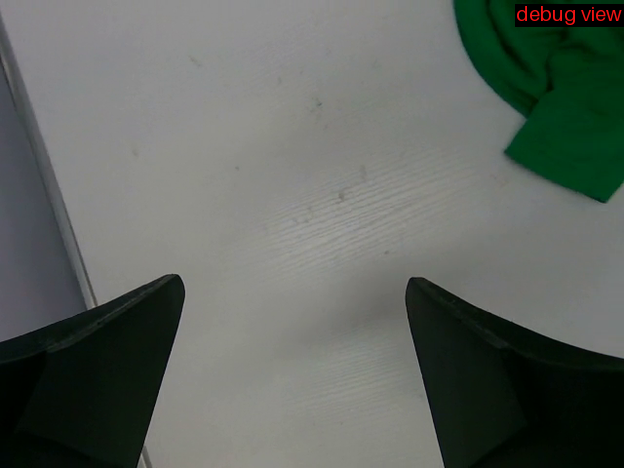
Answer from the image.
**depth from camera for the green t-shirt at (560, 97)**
around 288 millimetres

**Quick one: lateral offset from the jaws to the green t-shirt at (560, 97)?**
right by 198 millimetres

